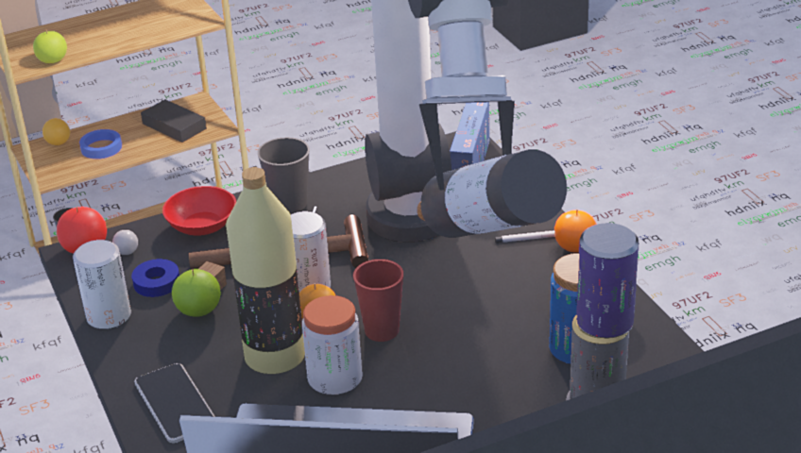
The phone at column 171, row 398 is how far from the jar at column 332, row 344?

The distance separating the jar at column 332, row 344 and the phone at column 171, row 398 is roughly 0.24 m.

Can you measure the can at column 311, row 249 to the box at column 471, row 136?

The 3D distance between the can at column 311, row 249 and the box at column 471, row 136 comes to 0.40 m.

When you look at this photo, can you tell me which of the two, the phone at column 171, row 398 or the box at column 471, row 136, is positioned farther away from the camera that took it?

Of the phone at column 171, row 398 and the box at column 471, row 136, the more distant from the viewpoint is the box.

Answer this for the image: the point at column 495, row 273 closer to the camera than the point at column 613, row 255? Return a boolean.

False

